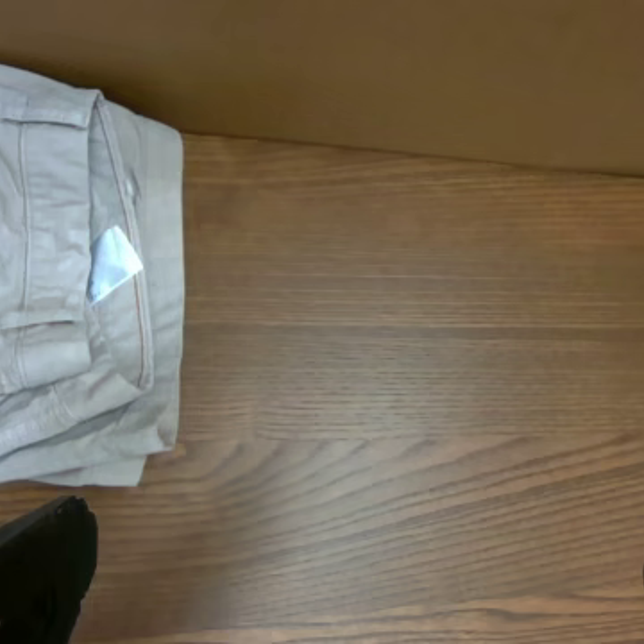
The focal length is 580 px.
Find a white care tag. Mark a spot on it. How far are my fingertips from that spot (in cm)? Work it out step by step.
Where the fingertips would meet: pixel (370, 529), depth ≈ 9.5 cm
White care tag: pixel (115, 267), depth ≈ 39.1 cm
Ahead = object depth - fingertip depth = 39.1 - 9.5 = 29.6 cm
Right of the fingertips ≈ -17.5 cm
Down from the fingertips ≈ -7.2 cm
Straight-line distance = sqrt(ahead^2 + right^2 + down^2) = sqrt(29.6^2 + (-17.5)^2 + (-7.2)^2) = 35.1 cm
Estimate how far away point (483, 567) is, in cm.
43.9
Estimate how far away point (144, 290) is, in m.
0.391
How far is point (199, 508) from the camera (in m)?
0.404
